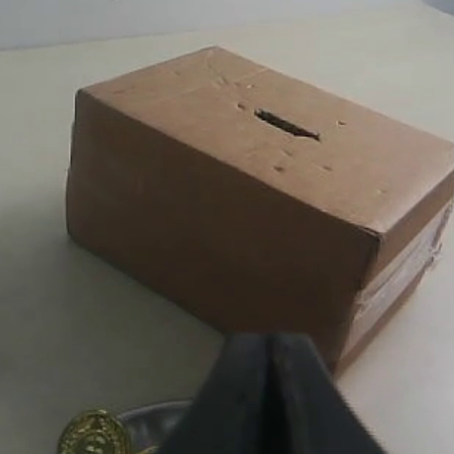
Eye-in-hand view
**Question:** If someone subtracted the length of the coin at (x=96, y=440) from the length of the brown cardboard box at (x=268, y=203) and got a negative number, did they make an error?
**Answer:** yes

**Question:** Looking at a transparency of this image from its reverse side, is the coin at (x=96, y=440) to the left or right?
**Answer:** right

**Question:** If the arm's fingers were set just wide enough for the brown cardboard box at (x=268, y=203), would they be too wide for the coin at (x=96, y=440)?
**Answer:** yes

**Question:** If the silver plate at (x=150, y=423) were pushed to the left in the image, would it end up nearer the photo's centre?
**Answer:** no

